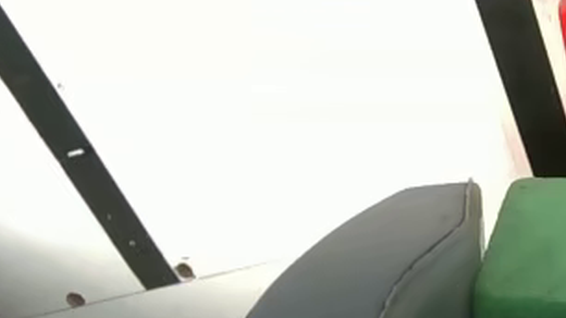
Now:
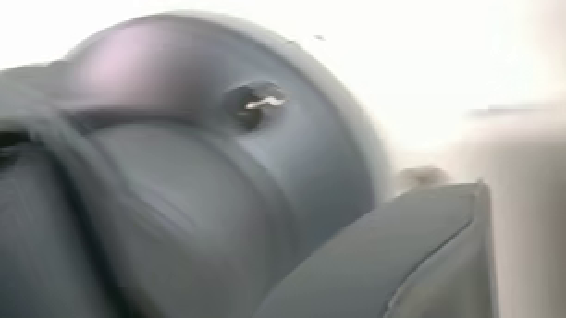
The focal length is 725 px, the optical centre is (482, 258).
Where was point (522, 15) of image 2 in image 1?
out of view
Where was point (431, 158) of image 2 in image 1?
out of view
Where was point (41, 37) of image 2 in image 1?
out of view
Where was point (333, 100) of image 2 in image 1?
out of view
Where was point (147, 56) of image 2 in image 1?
out of view
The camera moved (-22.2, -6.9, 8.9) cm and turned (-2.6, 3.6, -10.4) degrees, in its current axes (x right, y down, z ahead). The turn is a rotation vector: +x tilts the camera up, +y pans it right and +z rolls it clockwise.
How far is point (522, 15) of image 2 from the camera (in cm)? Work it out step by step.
In image 1: out of view, so can't triangulate
Depth by eye ≈ 17.6 cm
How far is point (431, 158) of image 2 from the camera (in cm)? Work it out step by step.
In image 1: out of view, so can't triangulate
Depth by eye ≈ 20.1 cm
